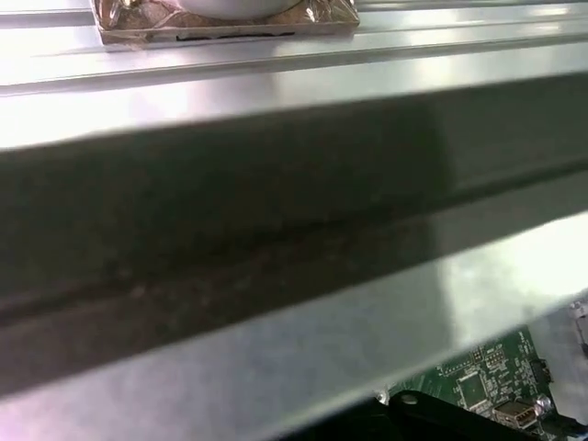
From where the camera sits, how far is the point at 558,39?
0.306 m

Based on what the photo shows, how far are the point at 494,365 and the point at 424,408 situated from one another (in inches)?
4.86

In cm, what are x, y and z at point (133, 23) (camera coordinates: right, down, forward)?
(-8.8, -11.1, 19.7)

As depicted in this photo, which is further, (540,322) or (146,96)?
(540,322)

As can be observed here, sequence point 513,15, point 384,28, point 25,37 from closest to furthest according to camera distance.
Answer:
point 25,37
point 384,28
point 513,15

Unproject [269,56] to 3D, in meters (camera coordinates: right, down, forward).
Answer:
(-0.015, -0.107, 0.230)

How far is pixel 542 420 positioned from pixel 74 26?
13.44 inches

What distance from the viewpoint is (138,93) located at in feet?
0.679

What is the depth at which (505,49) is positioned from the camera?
0.290 metres

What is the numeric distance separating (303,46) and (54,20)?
14.2 centimetres

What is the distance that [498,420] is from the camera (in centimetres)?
19.7

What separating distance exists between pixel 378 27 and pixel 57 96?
0.705 feet

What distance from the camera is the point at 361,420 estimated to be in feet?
0.327

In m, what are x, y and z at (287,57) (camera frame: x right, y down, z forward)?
(-0.004, -0.108, 0.233)

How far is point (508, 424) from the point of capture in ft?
0.628

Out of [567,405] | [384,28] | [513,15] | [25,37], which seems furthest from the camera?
[513,15]

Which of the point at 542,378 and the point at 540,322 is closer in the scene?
the point at 542,378

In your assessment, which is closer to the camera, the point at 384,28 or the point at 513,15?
the point at 384,28

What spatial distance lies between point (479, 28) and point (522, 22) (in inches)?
1.80

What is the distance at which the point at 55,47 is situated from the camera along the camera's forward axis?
0.194m

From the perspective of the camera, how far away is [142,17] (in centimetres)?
19.9

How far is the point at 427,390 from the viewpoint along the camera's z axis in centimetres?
18.7

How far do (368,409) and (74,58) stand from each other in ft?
0.731
